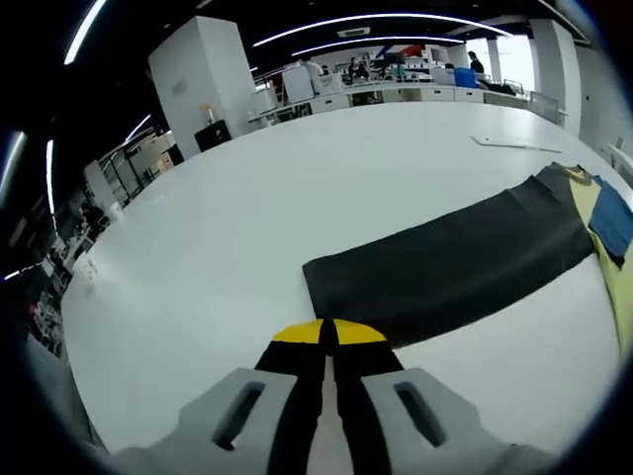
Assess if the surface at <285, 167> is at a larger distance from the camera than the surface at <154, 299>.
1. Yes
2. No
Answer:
1. Yes
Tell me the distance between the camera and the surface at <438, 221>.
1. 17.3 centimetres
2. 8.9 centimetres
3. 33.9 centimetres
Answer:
1. 17.3 centimetres
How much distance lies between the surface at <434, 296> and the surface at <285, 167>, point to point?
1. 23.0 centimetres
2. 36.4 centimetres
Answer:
2. 36.4 centimetres
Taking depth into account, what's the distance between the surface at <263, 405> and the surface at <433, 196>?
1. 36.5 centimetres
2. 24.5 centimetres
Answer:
2. 24.5 centimetres
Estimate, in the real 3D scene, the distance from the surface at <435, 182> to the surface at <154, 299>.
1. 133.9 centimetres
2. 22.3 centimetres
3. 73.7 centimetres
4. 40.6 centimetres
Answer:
4. 40.6 centimetres
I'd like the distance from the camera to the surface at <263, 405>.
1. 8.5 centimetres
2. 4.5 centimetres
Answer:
2. 4.5 centimetres
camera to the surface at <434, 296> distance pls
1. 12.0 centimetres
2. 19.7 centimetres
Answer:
1. 12.0 centimetres
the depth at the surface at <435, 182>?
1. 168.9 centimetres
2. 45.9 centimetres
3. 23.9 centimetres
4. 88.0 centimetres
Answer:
3. 23.9 centimetres
